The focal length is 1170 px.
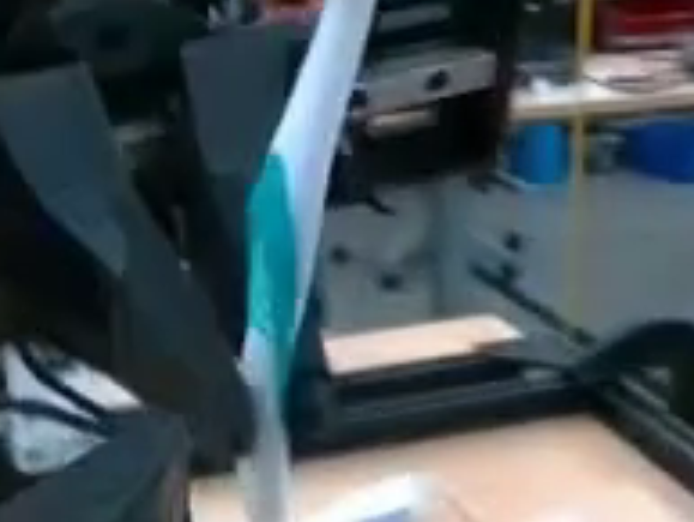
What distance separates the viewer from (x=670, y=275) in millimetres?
3596

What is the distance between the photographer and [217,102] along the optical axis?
0.213 meters

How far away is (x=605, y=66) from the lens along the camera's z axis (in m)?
2.663

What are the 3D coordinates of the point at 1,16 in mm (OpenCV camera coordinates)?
(-67, -48, 225)

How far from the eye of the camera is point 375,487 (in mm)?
605

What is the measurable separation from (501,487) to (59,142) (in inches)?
17.40

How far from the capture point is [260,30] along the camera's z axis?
0.728 feet

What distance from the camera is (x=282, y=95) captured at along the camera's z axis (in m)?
0.216

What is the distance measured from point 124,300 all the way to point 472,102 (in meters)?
0.108

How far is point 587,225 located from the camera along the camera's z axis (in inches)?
163.88

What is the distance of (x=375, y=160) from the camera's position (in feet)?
0.869

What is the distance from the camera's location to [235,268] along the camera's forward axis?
0.207 meters

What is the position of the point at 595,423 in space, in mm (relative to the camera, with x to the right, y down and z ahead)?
(143, 93, 674)

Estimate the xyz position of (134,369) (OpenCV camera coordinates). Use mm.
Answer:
(-36, 18, 197)
